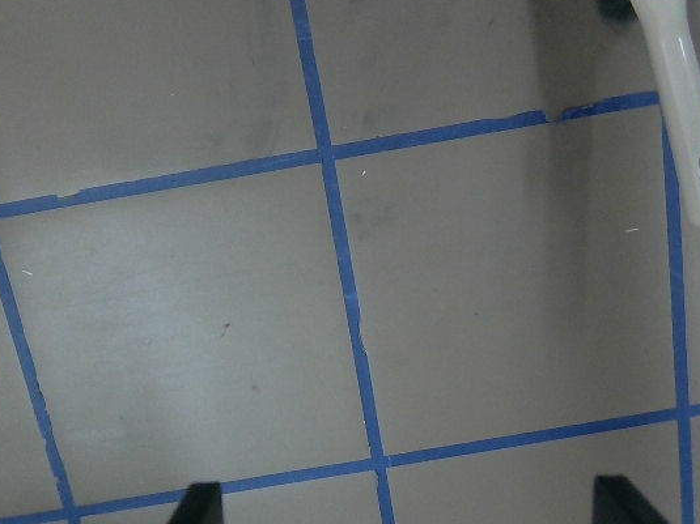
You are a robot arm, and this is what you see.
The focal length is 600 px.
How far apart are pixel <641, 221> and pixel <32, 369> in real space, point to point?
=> About 461 mm.
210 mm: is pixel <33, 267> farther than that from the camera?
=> Yes.
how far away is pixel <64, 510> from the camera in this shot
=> About 479 mm.
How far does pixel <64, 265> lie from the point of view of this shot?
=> About 438 mm.
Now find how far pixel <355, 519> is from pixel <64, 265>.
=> About 295 mm.
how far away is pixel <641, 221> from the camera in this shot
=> About 433 mm.
